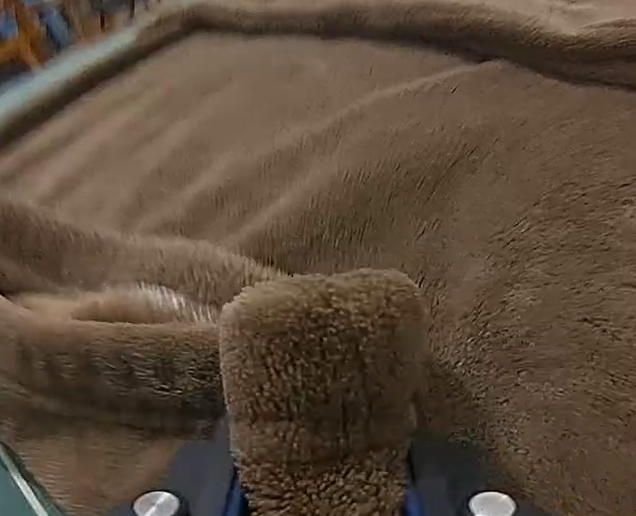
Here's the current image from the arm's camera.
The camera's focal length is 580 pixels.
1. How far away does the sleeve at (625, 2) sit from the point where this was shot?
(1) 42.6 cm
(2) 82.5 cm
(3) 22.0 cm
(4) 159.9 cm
3
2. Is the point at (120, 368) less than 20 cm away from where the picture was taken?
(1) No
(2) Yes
2
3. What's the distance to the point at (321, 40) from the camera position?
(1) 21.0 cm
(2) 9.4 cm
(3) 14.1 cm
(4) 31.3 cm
4
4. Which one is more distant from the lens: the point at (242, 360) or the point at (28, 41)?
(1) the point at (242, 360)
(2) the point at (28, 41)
2
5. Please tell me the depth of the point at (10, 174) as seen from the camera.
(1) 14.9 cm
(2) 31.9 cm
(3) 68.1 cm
2
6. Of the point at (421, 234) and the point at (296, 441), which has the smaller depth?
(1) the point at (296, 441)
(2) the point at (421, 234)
1
